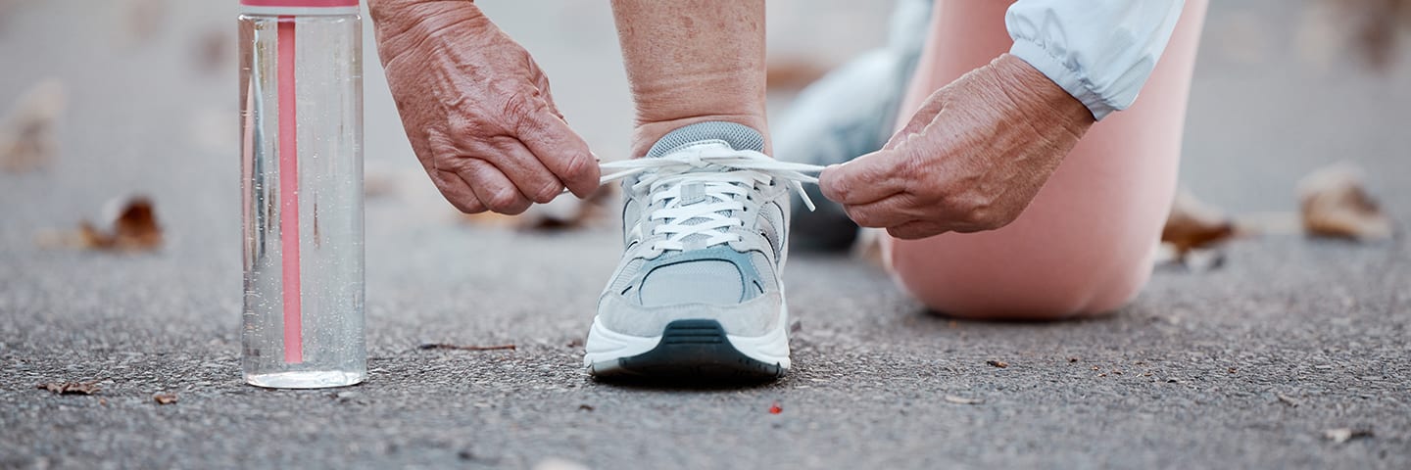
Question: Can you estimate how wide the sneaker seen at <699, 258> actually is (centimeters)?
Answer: The width of the sneaker seen at <699, 258> is 8.9 cm.

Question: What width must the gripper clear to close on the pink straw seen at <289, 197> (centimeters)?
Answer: The pink straw seen at <289, 197> measures 0.9 cm across.

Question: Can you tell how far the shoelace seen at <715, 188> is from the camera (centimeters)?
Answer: The distance from the camera to the shoelace seen at <715, 188> is 117.6 cm.

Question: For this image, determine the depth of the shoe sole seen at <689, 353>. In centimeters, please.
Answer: Along the camera's viewing axis, the shoe sole seen at <689, 353> is 108.4 cm out.

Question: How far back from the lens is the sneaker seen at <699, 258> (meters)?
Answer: The z-distance from the camera to the sneaker seen at <699, 258> is 1.149 m.

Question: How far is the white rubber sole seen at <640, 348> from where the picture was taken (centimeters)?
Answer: Seen from the camera, the white rubber sole seen at <640, 348> lies at a depth of 109.4 cm.

